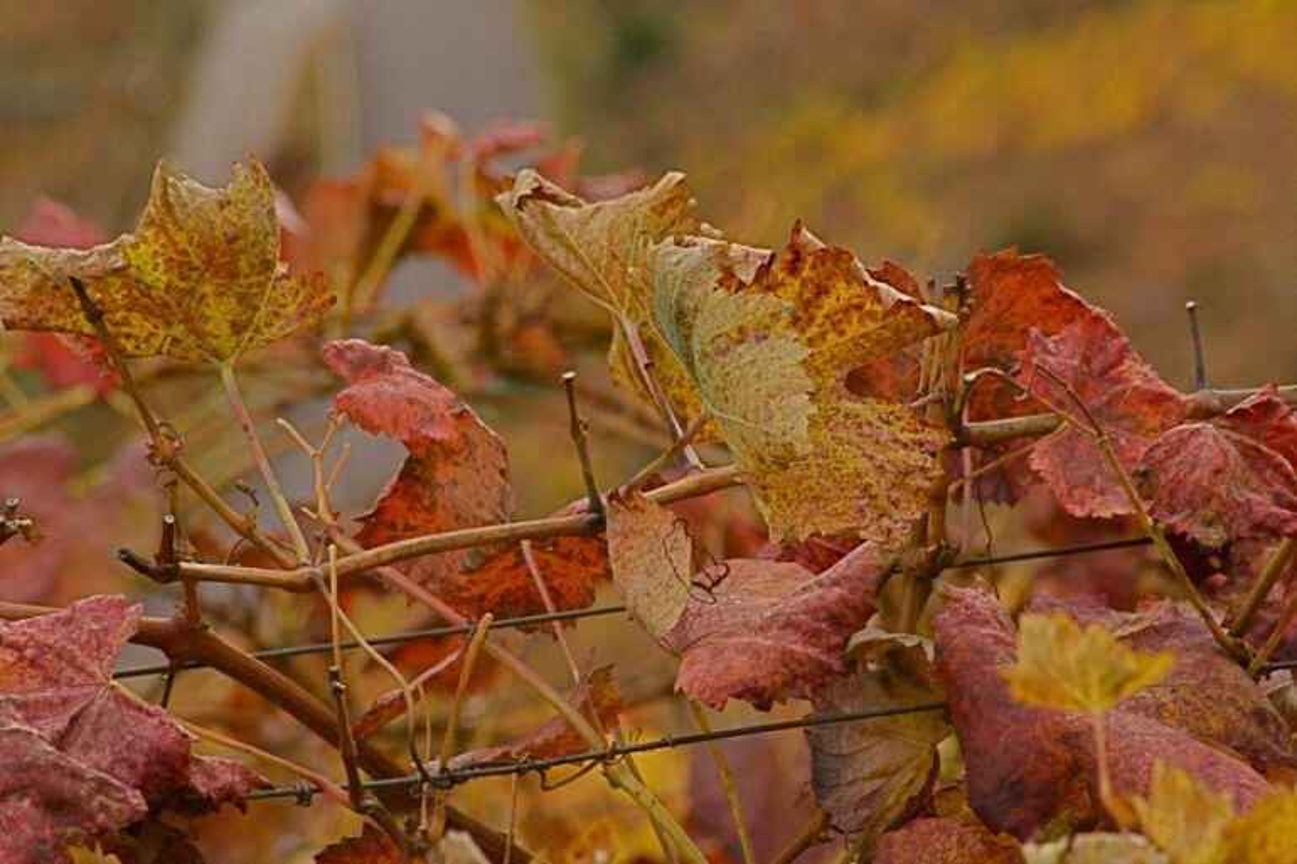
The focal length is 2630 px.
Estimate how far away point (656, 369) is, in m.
0.969
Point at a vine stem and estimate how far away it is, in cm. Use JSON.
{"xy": [452, 541], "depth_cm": 92.2}
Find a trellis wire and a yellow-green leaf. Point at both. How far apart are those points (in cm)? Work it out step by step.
Trellis wire: at (593, 613), depth ≈ 100.8 cm
Yellow-green leaf: at (612, 265), depth ≈ 94.7 cm
Gap in the image plane ≈ 13.0 cm
Depth gap = 100.8 - 94.7 = 6.1 cm
Total distance = sqrt(gap in the image plane^2 + depth gap^2) = sqrt(13.0^2 + 6.1^2) = 14.4 cm
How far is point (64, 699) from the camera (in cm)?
89.5
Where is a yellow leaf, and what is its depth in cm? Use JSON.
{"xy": [800, 381], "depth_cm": 86.0}
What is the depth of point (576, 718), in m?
0.949
